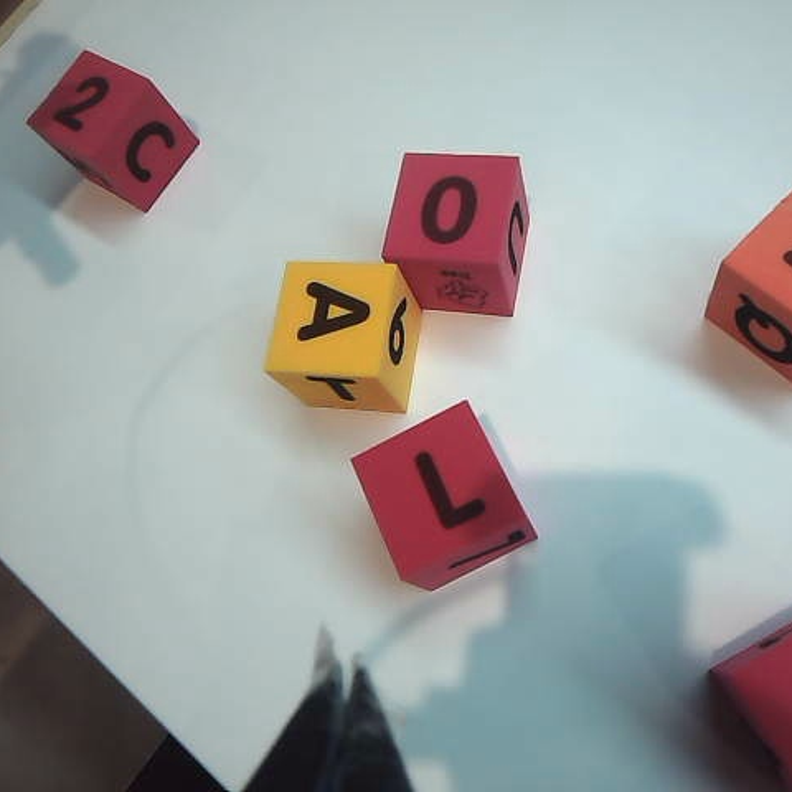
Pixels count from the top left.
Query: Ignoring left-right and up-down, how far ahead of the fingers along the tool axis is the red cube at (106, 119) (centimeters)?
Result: Estimated 32.5 centimeters.
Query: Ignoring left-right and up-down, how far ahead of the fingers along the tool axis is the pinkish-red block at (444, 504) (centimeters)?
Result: Estimated 14.9 centimeters.
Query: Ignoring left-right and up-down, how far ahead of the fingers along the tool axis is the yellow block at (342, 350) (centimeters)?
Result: Estimated 20.4 centimeters.
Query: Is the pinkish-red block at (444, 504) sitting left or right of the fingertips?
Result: Right, no doubt.
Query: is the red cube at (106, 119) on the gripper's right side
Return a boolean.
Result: False
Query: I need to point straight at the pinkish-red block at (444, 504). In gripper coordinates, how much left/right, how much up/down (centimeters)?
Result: It's 1.6 centimeters right and 9.5 centimeters down.
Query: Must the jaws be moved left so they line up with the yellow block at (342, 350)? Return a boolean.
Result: True
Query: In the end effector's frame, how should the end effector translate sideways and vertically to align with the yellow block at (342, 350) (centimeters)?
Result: Shift 2.5 centimeters left and 6.2 centimeters down.
